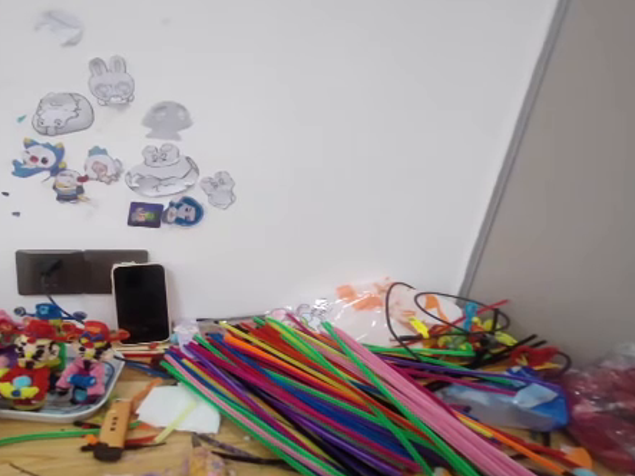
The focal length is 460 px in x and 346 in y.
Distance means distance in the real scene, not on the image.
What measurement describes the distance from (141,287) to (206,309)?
744 millimetres

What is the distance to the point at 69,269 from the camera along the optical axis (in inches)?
21.75

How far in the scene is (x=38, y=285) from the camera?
1.792 ft

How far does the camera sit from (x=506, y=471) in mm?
416

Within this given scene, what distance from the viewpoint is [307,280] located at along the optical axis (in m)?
1.536

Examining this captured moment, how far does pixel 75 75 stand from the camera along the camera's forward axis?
47.0 cm

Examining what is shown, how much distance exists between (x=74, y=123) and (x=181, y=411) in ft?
1.464

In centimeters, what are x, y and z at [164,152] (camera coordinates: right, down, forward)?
(-19.8, -14.4, 54.8)

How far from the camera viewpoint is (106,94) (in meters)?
0.492

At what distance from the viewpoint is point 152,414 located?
44.4 centimetres

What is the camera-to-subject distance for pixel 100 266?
56.7cm

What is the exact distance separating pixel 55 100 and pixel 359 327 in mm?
558

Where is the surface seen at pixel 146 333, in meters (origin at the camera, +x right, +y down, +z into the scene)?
(-0.266, 0.195, 0.659)

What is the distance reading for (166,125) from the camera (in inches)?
21.05

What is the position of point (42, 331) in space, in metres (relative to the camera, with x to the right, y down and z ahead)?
(-0.270, 0.122, 0.398)

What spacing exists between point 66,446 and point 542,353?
0.568 meters
